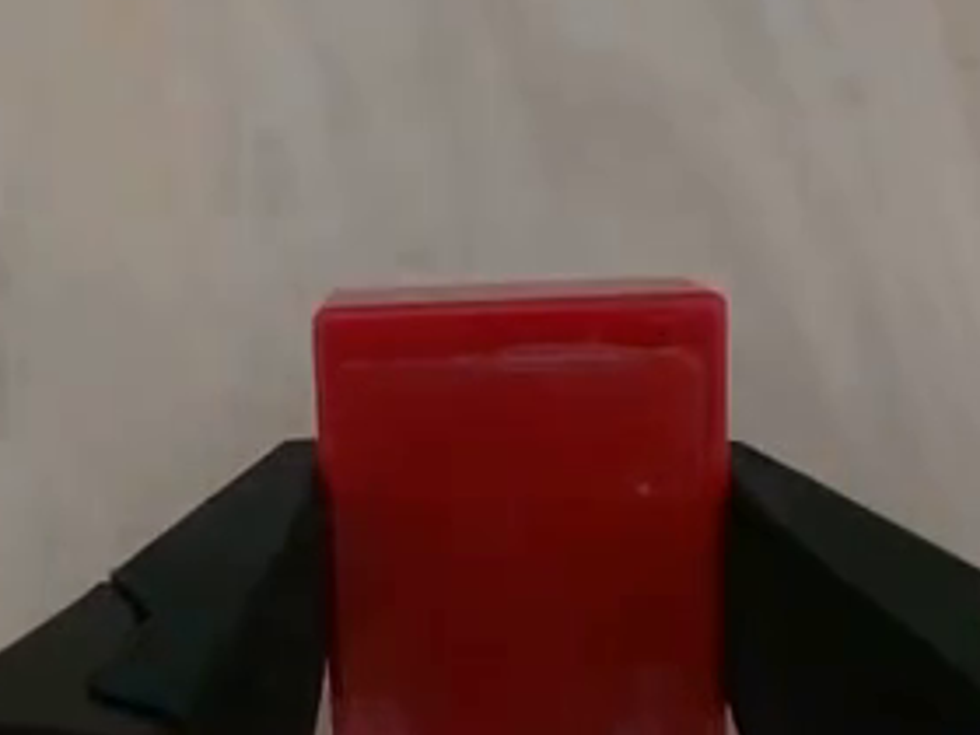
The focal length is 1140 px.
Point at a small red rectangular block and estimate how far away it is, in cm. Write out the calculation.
Position in the image: (523, 439)
Edge pixels: (337, 609), (719, 598)
Size in the image = √((719 - 337)² + (609 - 598)²) = 382 px
Real size ≈ 3.1 cm
Depth = focal length × real size / size in the image = 1140 × 3.1 / 382 = 9.3 cm
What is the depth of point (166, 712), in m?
0.059
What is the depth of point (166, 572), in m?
0.076
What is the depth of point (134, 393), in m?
0.134
